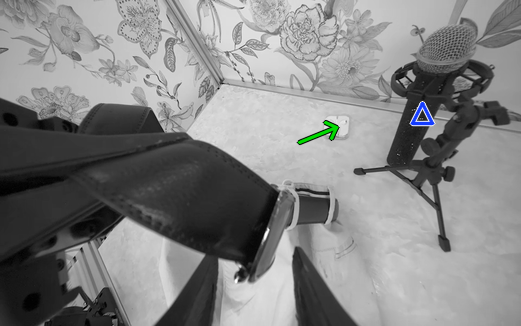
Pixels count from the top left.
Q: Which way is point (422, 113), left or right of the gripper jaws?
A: Right.
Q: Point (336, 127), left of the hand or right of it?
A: Right.
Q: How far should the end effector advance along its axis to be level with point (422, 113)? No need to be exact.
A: 0.21 m.
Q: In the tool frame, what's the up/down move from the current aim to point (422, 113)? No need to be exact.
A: Up: 0.02 m.
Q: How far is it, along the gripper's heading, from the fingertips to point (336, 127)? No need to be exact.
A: 0.37 m.
